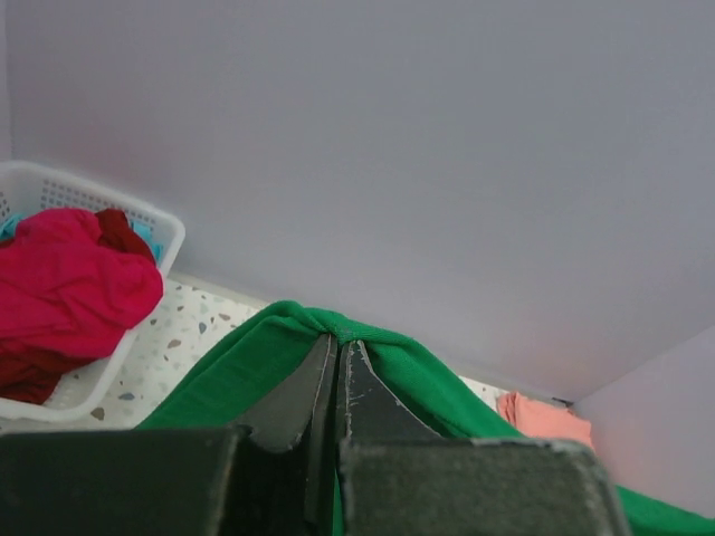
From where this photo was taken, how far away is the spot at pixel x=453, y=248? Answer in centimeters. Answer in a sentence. Along the camera's viewing axis, the spot at pixel x=453, y=248 is 71.2 cm out.
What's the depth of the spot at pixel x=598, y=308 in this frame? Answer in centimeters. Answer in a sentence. The spot at pixel x=598, y=308 appears at a camera distance of 80.1 cm.
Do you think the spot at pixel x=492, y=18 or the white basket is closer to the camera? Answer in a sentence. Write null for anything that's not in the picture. Of the white basket and the spot at pixel x=492, y=18, the one nearer the lens is the spot at pixel x=492, y=18.
